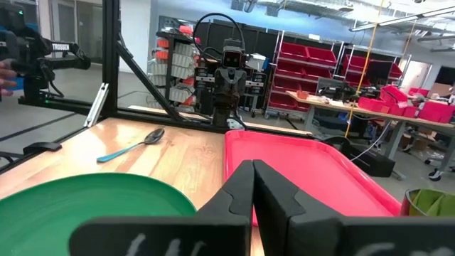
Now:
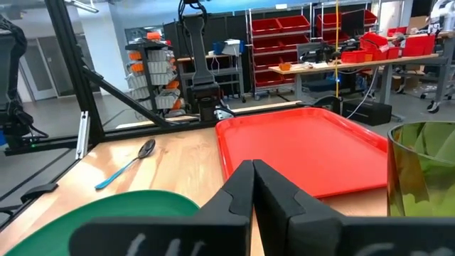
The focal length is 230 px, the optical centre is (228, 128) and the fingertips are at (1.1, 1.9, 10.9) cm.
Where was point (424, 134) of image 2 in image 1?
[442, 204]
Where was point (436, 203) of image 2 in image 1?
out of view
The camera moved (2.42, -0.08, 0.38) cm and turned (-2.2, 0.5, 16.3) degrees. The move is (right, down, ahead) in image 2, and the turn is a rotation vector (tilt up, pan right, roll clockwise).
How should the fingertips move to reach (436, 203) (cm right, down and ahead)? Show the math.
Same point in image 1: out of view, so can't triangulate
Depth ≈ 16.6 cm
Right of the camera = (x − centre x) × depth ÷ focal length = (436 − 228) × 16.6 ÷ 230 = 15.0 cm
Down from the camera = (y − centre y) × depth ÷ focal length = (203 − 128) × 16.6 ÷ 230 = 5.4 cm
From the fingertips = (right, down, depth) − fingertips = (15.0, 5.4, 16.6) − (1.1, 1.9, 10.9) = (13.9, 3.5, 5.7) cm
Between the fingers? no
